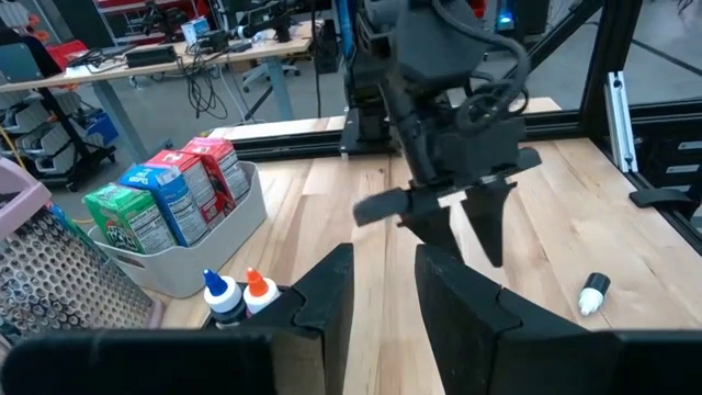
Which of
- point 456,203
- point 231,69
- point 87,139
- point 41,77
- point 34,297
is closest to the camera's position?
point 34,297

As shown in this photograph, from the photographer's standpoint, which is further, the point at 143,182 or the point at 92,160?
the point at 92,160

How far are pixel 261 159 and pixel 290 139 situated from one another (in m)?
0.070

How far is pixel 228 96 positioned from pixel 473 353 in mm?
3774

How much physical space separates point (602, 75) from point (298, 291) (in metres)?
0.642

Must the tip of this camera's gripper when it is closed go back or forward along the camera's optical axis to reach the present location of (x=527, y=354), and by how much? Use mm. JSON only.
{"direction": "back", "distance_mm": 61}

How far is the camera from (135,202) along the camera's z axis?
387 mm

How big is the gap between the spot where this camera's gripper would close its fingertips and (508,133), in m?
0.203

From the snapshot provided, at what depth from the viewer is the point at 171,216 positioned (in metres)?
0.422

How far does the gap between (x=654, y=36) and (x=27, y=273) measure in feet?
15.115

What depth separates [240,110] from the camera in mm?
3257

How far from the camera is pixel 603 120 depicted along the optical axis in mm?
564

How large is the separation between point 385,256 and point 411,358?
0.446 feet

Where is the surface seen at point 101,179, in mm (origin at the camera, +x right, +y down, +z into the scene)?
(-1919, -165, 2675)

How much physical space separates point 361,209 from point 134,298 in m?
0.281

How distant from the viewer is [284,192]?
0.591 m

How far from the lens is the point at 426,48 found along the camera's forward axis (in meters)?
0.246

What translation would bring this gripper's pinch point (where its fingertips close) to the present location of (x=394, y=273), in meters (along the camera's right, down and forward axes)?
(0.037, 0.066, 0.306)

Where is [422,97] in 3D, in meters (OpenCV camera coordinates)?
(0.055, -0.084, 0.285)

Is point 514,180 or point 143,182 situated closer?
point 143,182

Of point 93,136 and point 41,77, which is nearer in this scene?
point 41,77

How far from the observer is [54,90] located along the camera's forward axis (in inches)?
98.48

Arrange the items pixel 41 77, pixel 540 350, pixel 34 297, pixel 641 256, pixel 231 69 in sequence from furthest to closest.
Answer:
1. pixel 231 69
2. pixel 41 77
3. pixel 641 256
4. pixel 34 297
5. pixel 540 350

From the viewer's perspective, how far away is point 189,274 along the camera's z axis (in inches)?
16.37

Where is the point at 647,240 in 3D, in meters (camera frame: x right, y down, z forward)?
(0.335, 0.045, 0.401)

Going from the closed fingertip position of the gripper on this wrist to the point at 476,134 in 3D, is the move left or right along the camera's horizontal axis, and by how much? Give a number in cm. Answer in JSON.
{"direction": "right", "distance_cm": 7.9}

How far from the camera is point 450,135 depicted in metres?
0.274
